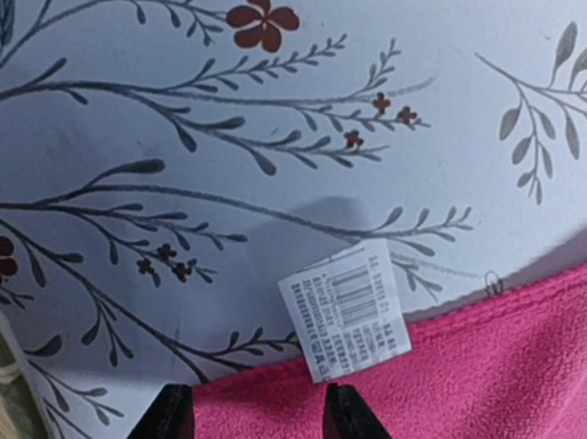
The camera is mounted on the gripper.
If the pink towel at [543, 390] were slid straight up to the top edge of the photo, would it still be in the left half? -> no
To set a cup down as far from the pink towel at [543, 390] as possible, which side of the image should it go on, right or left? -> left
